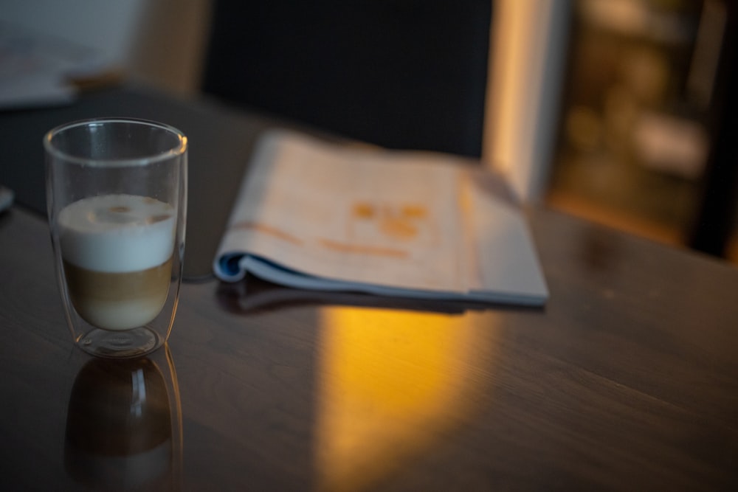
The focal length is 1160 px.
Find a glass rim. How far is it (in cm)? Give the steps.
Position in the image: (116, 161)
Opposite edges: (43, 142), (187, 144)
Size in pixels = sqrt((187 - 43)^2 + (144 - 142)^2) = 144 px
Physical size: about 7.5 cm
Distance = focal length * physical size / size in pixels = 1160 * 7.5 / 144 = 60.4 cm
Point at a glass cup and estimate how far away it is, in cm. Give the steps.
Position in the image: (116, 231)
Opposite edges: (112, 118), (125, 357)
Size in pixels = sqrt((125 - 112)^2 + (357 - 118)^2) = 239 px
Physical size: about 12.7 cm
Distance = focal length * physical size / size in pixels = 1160 * 12.7 / 239 = 61.6 cm
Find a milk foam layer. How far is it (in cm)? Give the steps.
Position in the image: (117, 233)
Opposite edges: (60, 234), (173, 231)
Size in pixels = sqrt((173 - 60)^2 + (234 - 231)^2) = 113 px
Physical size: about 5.9 cm
Distance = focal length * physical size / size in pixels = 1160 * 5.9 / 113 = 60.6 cm
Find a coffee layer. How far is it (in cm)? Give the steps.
Position in the image: (118, 295)
Opposite edges: (69, 296), (167, 294)
Size in pixels = sqrt((167 - 69)^2 + (296 - 294)^2) = 98 px
Physical size: about 5.2 cm
Distance = focal length * physical size / size in pixels = 1160 * 5.2 / 98 = 61.6 cm
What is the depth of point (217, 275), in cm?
70.2
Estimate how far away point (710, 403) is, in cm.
63.2
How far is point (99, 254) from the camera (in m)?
0.599
